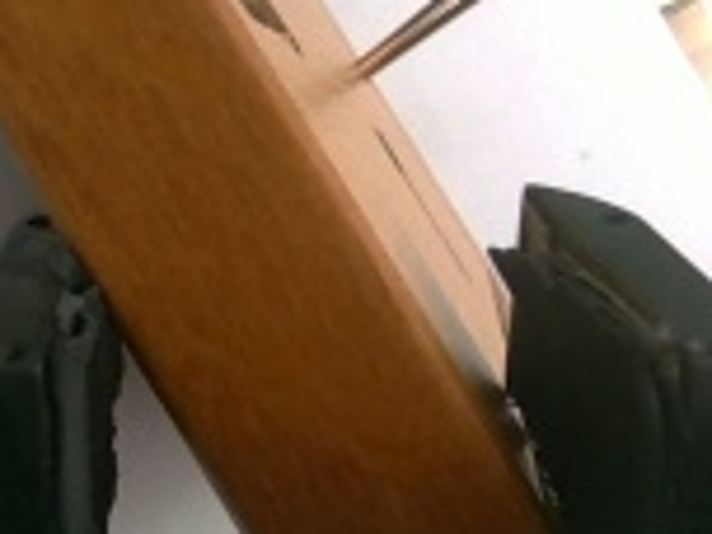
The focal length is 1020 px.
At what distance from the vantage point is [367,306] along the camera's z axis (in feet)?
0.262

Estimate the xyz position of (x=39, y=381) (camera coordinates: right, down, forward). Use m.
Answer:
(-0.022, 0.008, 0.069)

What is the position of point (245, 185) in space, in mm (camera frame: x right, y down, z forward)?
(-9, -6, 78)

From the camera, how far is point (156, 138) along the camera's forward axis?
7.7cm

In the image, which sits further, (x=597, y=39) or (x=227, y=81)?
(x=597, y=39)

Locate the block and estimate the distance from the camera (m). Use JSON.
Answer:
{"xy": [180, 124], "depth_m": 0.077}

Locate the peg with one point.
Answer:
(437,11)

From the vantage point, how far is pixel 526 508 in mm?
82

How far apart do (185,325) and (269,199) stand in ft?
0.039

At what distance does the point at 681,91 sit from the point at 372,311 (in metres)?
0.377

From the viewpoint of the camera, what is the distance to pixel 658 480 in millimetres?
77

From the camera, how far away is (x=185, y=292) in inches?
3.08

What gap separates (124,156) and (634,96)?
1.121 feet

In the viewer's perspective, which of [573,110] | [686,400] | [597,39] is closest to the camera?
[686,400]

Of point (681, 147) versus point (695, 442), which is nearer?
point (695, 442)

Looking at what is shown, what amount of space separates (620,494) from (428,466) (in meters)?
0.014

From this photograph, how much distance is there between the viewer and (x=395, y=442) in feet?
0.265

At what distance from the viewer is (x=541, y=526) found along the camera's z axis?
0.083 metres

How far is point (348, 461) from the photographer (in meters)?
0.081
